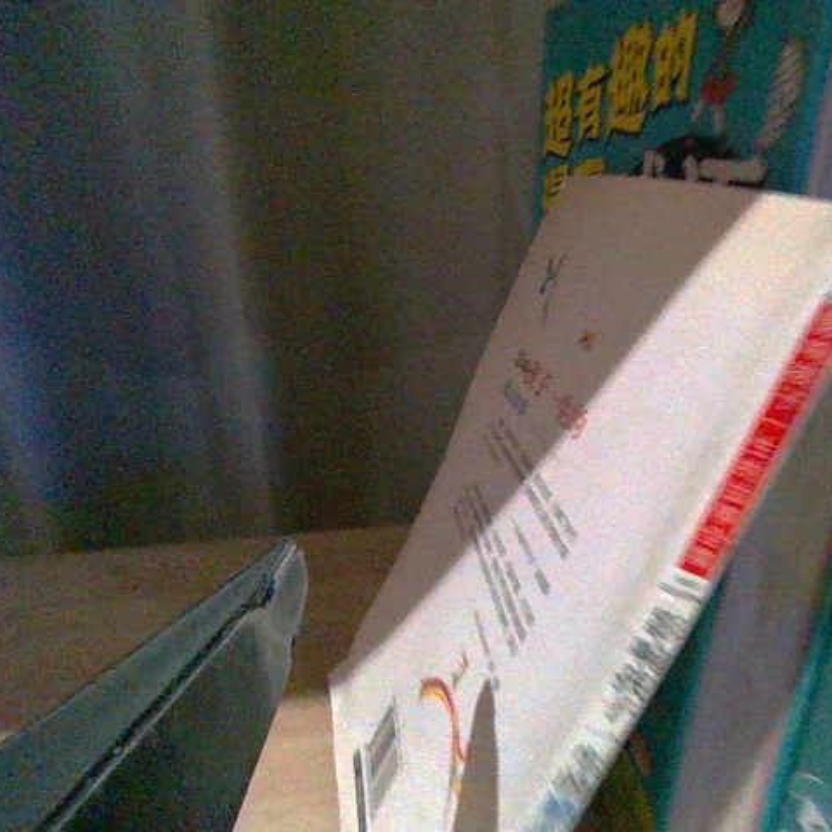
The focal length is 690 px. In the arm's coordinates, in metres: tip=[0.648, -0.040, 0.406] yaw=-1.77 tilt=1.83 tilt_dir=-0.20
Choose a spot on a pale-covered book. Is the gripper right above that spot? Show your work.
Pale-covered book: pixel (624, 432)
Where the gripper would land: (569, 810)
Gap right in the image: about 0.012 m
Gap up in the image: about 0.034 m
Image right, in the arm's axes = (cos(yaw), sin(yaw)) = (cos(-1.77), sin(-1.77)) = (-0.198, -0.980)
Image up, in the arm's axes = (-sin(yaw), cos(yaw)) = (0.980, -0.198)
Move = gap right * image right + gap up * image up = 0.012 * (-0.198, -0.980) + 0.034 * (0.980, -0.198) = (0.031, -0.018) m
Goal = tip + move = (0.648, -0.040) + (0.031, -0.018) = (0.679, -0.058) m
Distance to move = sqrt(0.031^2 + (-0.018)^2) = 0.036 m
Lined up (within 0.02 m)? 0.036 >= 0.02, so no
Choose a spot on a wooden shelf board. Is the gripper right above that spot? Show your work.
Wooden shelf board: pixel (122, 598)
Where the gripper would land: (569, 810)
Gap right in the image: about -0.201 m
Gap up in the image: about 0.214 m
Image right, in the arm's axes = (cos(yaw), sin(yaw)) = (cos(-1.77), sin(-1.77)) = (-0.198, -0.980)
Image up, in the arm's axes = (-sin(yaw), cos(yaw)) = (0.980, -0.198)
Move = gap right * image right + gap up * image up = -0.201 * (-0.198, -0.980) + 0.214 * (0.980, -0.198) = (0.250, 0.155) m
Goal = tip + move = (0.648, -0.040) + (0.250, 0.155) = (0.898, 0.115) m
Distance to move = sqrt(0.250^2 + 0.155^2) = 0.294 m
Lined up (within 0.02 m)? 0.294 >= 0.02, so no
